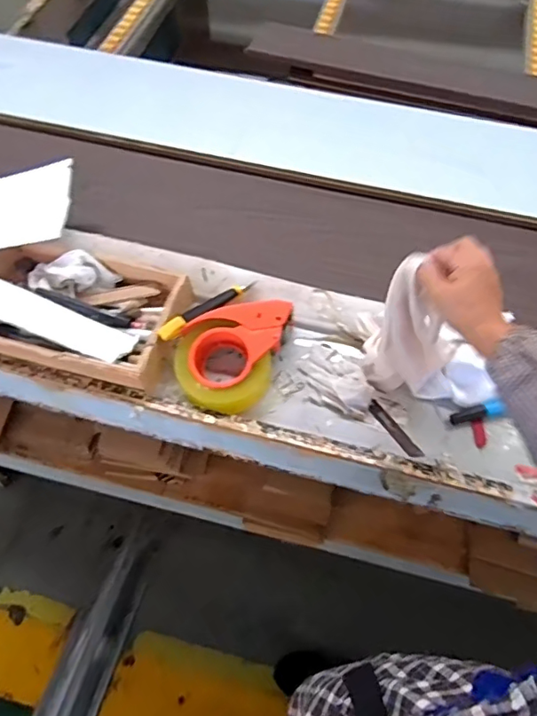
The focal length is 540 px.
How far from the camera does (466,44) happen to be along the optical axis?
1440mm

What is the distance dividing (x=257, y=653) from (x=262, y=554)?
213 millimetres

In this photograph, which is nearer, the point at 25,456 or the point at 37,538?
the point at 25,456

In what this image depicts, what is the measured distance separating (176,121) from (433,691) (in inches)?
37.83

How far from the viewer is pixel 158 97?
1.000 meters

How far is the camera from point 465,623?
4.004 feet

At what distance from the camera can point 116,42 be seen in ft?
3.824

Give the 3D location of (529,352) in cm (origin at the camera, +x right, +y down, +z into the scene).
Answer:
(22.6, -0.5, 45.4)

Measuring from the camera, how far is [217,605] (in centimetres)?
131.9

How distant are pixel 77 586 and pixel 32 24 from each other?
1.346 metres

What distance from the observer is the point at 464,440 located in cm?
67.1

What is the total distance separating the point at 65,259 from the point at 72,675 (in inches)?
38.23

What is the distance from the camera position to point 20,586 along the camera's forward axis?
1329 millimetres

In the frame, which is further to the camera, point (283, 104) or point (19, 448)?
point (19, 448)

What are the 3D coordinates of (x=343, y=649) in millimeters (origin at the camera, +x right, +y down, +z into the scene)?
(174, 665, 1246)

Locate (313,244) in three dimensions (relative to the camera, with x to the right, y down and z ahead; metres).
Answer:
(0.076, -0.187, 0.871)

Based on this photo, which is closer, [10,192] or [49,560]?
[10,192]

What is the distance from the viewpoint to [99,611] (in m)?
1.308

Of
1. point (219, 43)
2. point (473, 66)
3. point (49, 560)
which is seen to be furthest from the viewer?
point (219, 43)

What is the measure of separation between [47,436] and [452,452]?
0.915 metres

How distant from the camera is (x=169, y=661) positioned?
1.249m

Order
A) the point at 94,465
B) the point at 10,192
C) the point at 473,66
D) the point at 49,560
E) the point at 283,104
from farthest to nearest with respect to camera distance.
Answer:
the point at 473,66, the point at 49,560, the point at 94,465, the point at 283,104, the point at 10,192

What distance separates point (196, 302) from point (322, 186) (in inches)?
11.45
